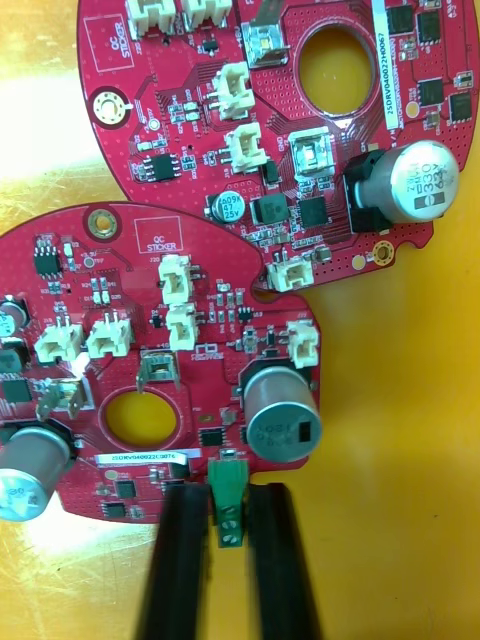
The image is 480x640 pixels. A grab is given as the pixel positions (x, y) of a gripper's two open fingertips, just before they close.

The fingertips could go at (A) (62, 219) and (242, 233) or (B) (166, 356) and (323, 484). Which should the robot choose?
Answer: B

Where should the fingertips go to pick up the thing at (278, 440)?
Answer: [[201, 371], [346, 376]]

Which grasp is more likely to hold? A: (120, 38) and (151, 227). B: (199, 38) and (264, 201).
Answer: B

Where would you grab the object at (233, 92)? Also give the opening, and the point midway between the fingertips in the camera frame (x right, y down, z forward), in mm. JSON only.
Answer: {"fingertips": [[224, 25], [253, 207]], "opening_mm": 36, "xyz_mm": [2, -40, 84]}

